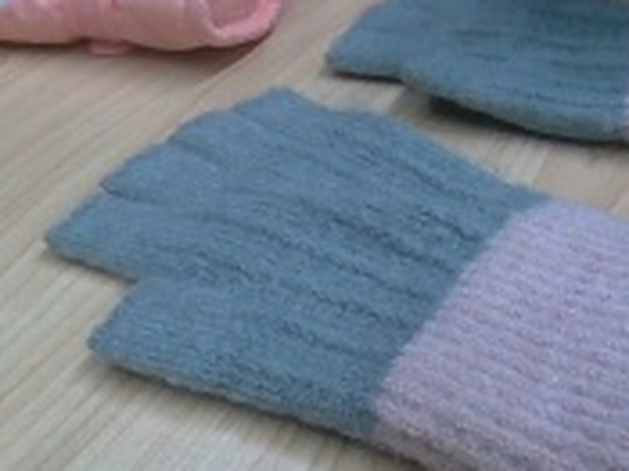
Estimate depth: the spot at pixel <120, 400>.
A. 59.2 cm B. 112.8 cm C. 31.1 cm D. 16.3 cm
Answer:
D.
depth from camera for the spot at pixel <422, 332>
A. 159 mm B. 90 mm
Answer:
A.
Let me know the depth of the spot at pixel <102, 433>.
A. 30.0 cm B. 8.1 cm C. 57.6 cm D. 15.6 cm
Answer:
D.
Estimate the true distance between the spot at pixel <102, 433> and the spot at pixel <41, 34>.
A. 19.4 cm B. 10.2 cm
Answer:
A.
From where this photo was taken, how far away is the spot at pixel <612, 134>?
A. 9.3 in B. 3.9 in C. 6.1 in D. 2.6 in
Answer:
A.
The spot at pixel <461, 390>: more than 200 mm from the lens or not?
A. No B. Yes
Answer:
A.
